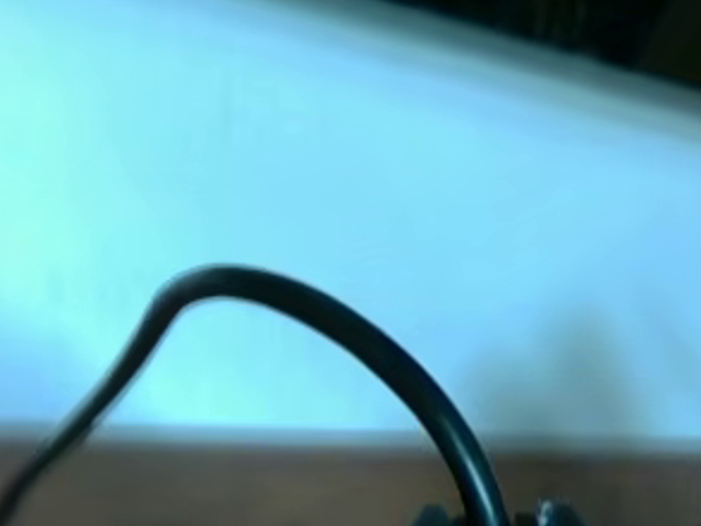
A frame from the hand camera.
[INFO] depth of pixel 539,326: 0.679 m
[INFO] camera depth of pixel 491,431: 0.752 m
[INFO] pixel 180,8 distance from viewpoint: 0.475 m
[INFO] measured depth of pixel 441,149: 0.558 m
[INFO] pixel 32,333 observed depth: 0.590 m
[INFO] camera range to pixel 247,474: 0.706 m
